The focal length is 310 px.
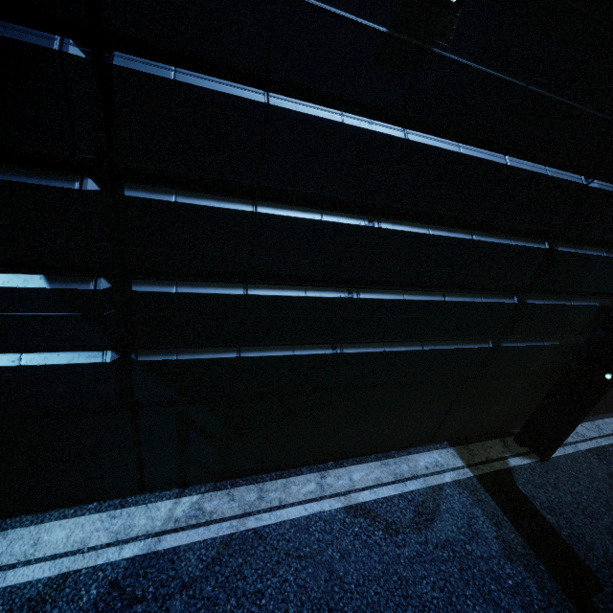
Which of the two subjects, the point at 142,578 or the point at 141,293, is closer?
the point at 141,293

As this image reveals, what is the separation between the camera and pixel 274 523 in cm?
512

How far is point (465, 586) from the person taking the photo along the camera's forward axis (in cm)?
485

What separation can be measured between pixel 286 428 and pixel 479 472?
468 centimetres

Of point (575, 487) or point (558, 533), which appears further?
point (575, 487)

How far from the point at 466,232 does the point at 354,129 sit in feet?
7.15

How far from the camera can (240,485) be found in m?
5.57

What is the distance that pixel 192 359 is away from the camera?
12.5ft

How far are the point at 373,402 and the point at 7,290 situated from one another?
17.4ft

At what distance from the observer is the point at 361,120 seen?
305 centimetres

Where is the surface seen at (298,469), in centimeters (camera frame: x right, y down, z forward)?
(-16, 322, 604)

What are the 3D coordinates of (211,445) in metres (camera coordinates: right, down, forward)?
(-1.55, 2.27, 5.00)

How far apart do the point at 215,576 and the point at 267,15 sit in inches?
260

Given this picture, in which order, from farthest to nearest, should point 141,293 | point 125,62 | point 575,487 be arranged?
point 575,487 > point 141,293 > point 125,62

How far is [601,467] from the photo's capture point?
762 cm

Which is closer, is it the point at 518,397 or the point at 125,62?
the point at 125,62

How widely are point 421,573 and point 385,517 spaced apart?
89 cm

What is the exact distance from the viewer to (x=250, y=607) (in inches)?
164

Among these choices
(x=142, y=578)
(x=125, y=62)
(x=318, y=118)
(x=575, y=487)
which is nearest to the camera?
(x=125, y=62)

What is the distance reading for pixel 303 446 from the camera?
5762 millimetres

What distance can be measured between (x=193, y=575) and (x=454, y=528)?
4.50m

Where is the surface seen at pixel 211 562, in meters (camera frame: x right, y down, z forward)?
(-1.40, 3.76, 4.50)

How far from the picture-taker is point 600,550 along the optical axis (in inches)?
228
